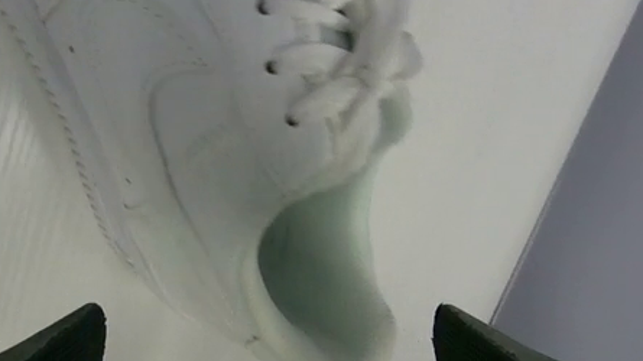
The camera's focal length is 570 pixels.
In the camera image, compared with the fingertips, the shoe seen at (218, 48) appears higher.
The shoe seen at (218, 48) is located 0.070 metres from the end effector's fingertips.
